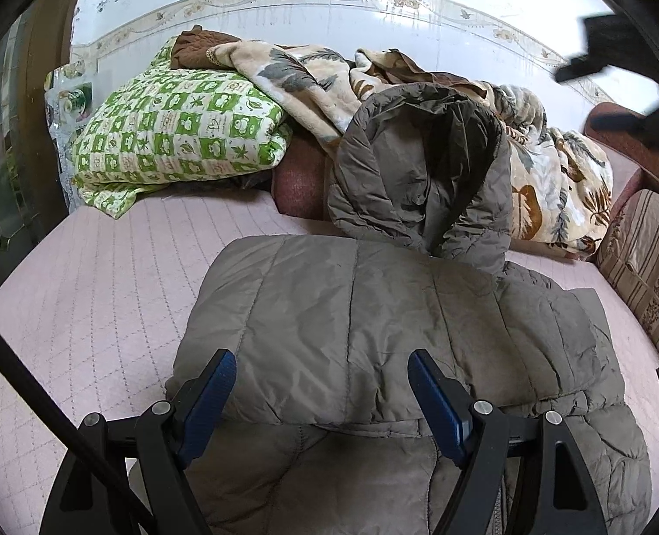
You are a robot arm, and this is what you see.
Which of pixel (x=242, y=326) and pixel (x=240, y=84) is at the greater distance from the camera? Pixel (x=240, y=84)
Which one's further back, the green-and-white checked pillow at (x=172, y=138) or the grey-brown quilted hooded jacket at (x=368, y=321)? The green-and-white checked pillow
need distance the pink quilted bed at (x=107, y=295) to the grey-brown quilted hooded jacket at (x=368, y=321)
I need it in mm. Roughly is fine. 319 mm
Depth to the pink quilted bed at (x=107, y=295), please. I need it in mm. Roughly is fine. 254 mm
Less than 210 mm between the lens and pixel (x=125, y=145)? No
